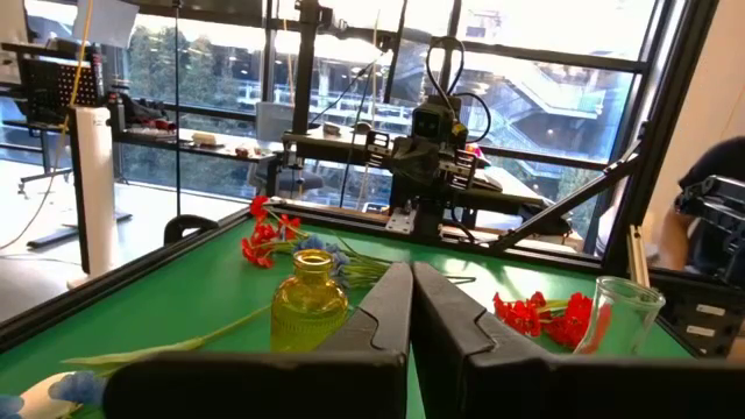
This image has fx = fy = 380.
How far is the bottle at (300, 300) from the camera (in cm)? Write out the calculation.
True size ≈ 6.4 cm
Edges: (272, 300), (347, 300)
Apparent size = 347 - 272 = 75 px
Distance = focal length * true size / apparent size = 380 * 6.4 / 75 = 32.4 cm
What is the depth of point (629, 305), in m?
0.288
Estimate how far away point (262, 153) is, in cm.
228.1
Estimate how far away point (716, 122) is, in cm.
254.6
